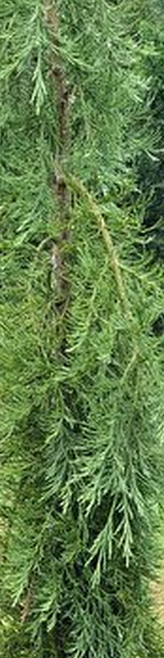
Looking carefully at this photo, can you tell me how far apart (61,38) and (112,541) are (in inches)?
42.1

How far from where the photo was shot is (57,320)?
3620mm

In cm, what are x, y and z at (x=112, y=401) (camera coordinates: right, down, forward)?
(6, 15, 341)

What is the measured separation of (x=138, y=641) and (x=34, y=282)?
0.82 meters

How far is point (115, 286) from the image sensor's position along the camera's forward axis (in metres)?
3.46

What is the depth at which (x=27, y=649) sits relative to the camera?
367 cm

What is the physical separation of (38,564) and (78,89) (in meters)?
1.03

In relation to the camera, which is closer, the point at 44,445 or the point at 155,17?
the point at 44,445

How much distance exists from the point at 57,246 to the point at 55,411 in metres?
0.37

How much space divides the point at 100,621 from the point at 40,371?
556 mm

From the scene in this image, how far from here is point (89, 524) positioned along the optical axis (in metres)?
3.59

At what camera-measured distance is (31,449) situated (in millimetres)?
3630

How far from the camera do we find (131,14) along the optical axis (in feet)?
12.7

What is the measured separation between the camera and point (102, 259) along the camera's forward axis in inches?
141

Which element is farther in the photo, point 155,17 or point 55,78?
point 155,17

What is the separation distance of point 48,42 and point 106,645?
129 centimetres

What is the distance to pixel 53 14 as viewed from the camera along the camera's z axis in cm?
357

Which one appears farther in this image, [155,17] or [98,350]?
[155,17]

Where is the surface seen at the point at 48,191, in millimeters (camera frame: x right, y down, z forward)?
(-74, -298, 3646)

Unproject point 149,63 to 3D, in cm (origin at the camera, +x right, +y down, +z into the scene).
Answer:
(85, -333, 2105)

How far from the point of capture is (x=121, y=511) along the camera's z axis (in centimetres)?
350
